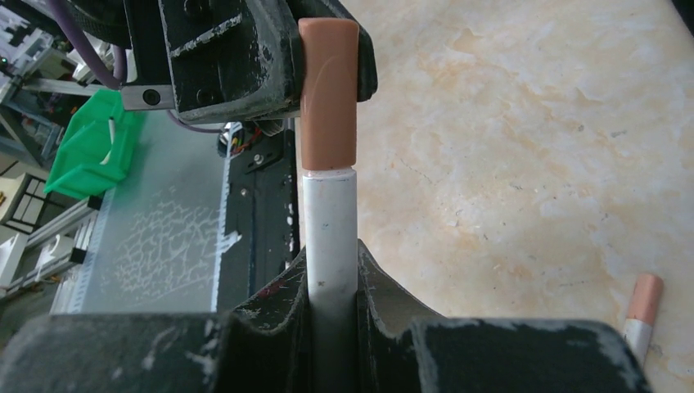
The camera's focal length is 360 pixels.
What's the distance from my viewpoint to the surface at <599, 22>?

About 0.31 m

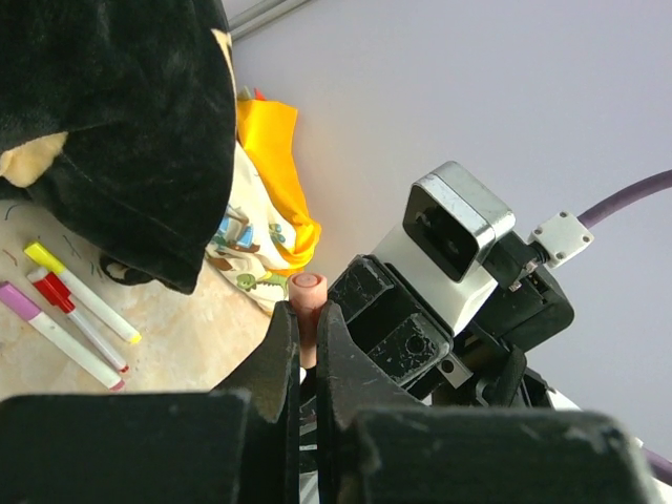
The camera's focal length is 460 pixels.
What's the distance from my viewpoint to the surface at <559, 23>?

About 0.66 m

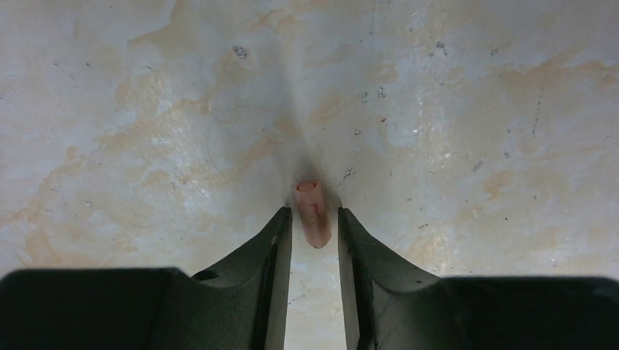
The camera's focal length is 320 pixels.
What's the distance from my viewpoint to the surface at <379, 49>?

About 0.12 m

